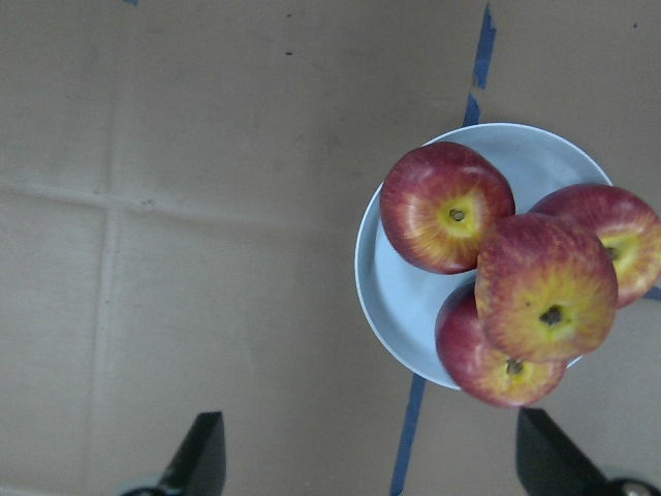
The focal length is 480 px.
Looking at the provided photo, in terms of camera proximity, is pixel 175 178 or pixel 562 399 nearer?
pixel 175 178

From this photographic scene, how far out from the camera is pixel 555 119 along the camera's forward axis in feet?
1.05

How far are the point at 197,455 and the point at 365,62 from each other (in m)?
0.27

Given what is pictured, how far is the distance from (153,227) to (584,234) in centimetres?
26.8

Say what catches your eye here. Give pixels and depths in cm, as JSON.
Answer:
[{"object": "apple", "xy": [547, 303], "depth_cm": 22.2}, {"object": "plate", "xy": [404, 309], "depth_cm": 33.5}]

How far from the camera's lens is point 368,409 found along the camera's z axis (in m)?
0.36

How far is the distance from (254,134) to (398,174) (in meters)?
0.11

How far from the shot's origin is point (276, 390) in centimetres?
35.6

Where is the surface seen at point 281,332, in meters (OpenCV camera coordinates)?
(-0.037, 0.060, 0.348)

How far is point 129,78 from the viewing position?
0.32 m

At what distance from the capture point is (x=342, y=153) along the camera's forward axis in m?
0.33

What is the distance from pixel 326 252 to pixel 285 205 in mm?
44

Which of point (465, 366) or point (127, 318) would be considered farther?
point (127, 318)

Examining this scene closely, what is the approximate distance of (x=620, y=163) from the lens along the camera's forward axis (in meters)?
0.32

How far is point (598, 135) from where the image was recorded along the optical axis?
0.32 metres

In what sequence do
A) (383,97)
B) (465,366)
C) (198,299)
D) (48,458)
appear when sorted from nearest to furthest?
(465,366) → (383,97) → (198,299) → (48,458)

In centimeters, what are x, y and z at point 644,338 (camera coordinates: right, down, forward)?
(22.8, 6.5, 34.7)

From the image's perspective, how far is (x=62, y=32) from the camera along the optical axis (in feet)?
1.04
